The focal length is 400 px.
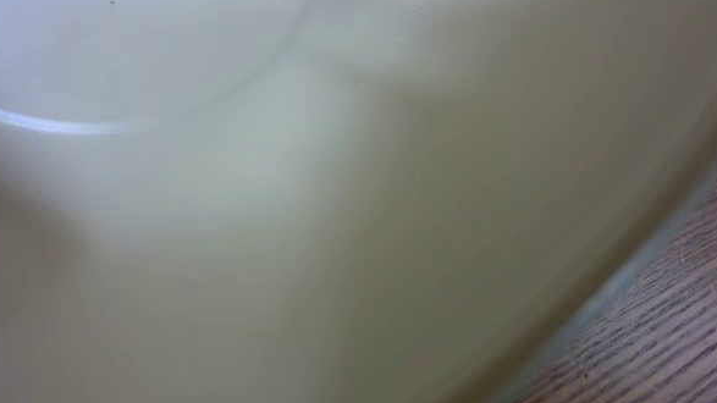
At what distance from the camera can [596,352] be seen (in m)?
0.144

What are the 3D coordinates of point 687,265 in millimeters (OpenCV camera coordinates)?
(128, 25, 155)

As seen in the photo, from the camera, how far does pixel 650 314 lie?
150mm

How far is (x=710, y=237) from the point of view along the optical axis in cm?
15.8

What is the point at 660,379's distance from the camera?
15.0 centimetres

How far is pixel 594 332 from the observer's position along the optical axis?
14.4 centimetres

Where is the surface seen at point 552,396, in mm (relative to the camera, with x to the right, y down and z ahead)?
(68, 69, 140)

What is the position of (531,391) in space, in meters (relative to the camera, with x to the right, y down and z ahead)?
(0.060, 0.066, 0.138)

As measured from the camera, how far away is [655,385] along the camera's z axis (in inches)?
5.90

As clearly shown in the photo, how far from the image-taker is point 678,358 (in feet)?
0.501

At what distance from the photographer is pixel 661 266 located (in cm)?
15.2

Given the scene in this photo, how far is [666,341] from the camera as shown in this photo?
0.497 ft
